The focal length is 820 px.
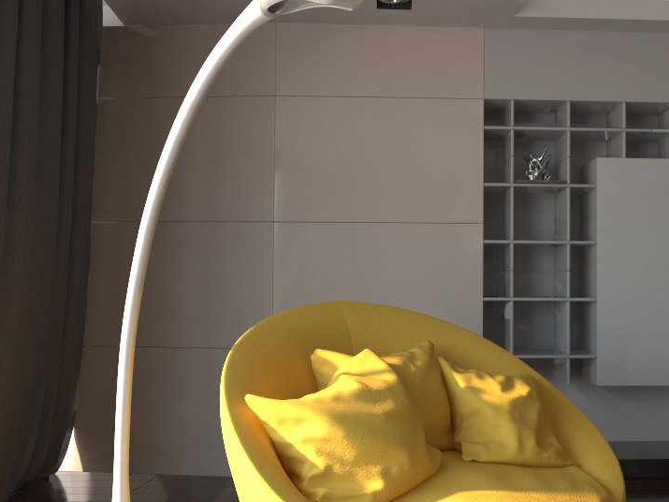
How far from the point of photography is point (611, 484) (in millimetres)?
2831

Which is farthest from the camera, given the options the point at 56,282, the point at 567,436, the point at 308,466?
the point at 56,282

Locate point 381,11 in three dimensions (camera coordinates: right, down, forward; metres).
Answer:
(0.25, -1.27, 4.36)

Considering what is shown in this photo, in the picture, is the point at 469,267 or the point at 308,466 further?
the point at 469,267

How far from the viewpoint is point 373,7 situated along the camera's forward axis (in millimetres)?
4304

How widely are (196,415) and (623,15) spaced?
319cm

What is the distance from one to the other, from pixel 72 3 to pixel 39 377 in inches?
72.0

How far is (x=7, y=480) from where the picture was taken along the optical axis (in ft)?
12.3

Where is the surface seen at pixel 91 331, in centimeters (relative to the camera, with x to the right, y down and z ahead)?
(-135, 45, 482)

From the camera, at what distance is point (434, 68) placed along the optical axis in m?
4.57

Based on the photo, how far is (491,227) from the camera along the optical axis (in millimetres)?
4876

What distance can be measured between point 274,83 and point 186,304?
4.31 ft

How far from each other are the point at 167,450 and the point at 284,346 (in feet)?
6.68

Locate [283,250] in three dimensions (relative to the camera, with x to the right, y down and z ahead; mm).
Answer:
(-276, -3, 4590)

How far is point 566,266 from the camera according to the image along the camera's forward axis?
450 cm

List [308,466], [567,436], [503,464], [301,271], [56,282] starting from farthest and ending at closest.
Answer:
1. [301,271]
2. [56,282]
3. [567,436]
4. [503,464]
5. [308,466]

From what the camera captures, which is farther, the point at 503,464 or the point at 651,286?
the point at 651,286

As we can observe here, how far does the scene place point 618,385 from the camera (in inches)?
175

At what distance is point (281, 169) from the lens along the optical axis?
15.1ft

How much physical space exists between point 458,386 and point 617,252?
1.90m

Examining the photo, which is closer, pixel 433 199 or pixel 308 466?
pixel 308 466

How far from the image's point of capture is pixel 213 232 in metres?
4.67

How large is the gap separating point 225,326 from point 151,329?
0.42 m
